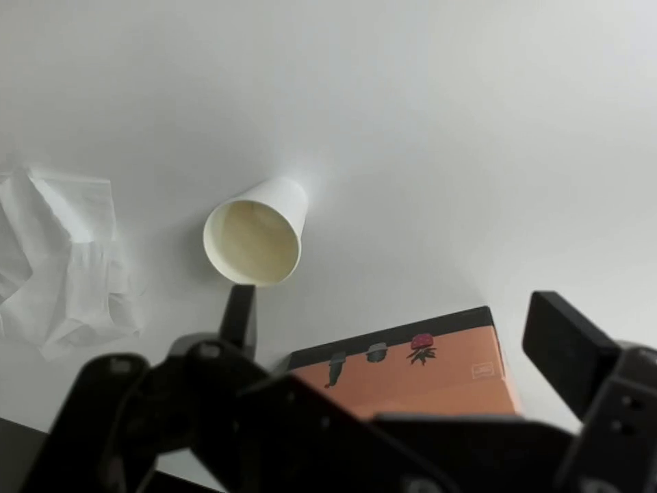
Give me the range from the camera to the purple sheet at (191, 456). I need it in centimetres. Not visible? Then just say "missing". missing
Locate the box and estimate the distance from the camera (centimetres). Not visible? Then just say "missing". (406, 383), 48.0 centimetres
